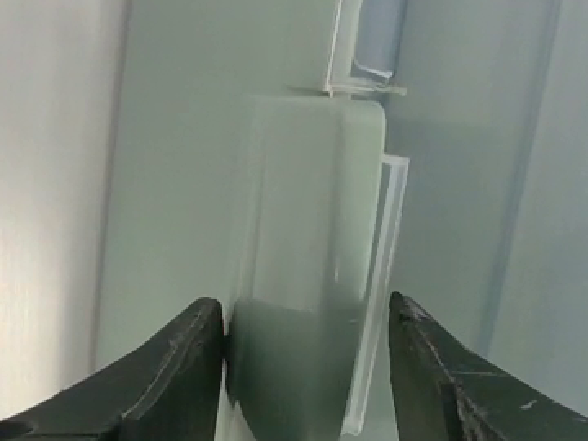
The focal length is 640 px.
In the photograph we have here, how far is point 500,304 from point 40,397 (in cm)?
17.2

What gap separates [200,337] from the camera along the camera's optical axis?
119 millimetres

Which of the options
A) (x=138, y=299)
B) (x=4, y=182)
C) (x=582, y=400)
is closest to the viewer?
(x=582, y=400)

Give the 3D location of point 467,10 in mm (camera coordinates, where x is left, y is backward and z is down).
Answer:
(-42, -154, -51)

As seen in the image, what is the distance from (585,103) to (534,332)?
0.054 m

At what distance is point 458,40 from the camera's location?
0.155 m

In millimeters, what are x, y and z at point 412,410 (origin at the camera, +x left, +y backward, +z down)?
(-22, -116, 35)

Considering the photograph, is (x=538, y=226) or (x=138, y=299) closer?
(x=538, y=226)

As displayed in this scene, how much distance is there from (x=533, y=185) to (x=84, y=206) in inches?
6.13

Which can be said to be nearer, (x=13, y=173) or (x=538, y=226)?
(x=538, y=226)

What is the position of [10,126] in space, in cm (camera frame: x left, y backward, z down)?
(9.1, -20.6, -3.0)

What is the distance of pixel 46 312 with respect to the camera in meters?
0.229

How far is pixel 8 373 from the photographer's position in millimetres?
224

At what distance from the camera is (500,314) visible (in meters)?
0.154

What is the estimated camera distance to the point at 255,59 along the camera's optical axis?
181mm

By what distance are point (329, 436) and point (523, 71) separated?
0.094 metres

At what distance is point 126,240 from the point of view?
0.765ft

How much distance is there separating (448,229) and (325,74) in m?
0.049

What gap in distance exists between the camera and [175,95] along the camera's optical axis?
0.210 m

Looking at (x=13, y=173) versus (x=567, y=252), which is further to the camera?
(x=13, y=173)

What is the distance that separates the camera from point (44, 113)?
213 mm

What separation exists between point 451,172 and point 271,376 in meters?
0.067

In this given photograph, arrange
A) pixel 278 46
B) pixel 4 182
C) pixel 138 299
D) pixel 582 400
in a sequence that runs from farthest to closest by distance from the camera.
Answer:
pixel 138 299
pixel 4 182
pixel 278 46
pixel 582 400
